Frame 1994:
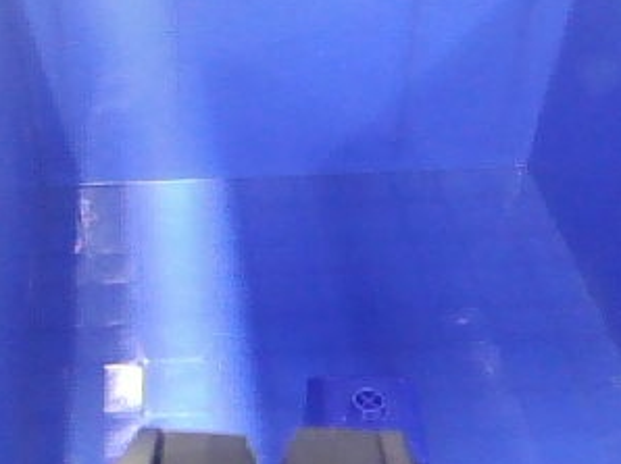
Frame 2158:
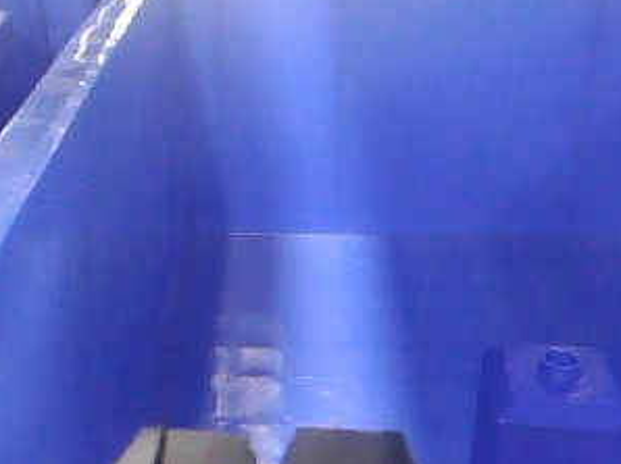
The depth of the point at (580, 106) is 58.3 cm.
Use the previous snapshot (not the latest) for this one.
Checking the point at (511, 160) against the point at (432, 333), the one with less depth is the point at (432, 333).
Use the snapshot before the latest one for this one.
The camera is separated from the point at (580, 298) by 58.2 cm.
